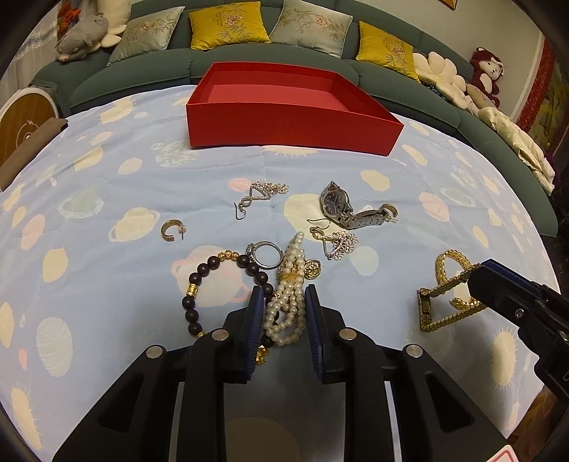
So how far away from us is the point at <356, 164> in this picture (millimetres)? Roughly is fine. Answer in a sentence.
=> The point at <356, 164> sits about 223 millimeters away.
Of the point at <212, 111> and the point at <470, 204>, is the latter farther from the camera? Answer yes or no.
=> yes
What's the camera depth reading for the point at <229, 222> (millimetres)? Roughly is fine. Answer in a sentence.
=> I'd estimate 156 millimeters.
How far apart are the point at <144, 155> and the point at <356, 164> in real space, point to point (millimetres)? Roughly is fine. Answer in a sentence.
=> It comes to 232 millimeters.
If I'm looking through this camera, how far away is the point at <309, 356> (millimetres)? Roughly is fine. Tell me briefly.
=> Estimated at 111 millimeters.
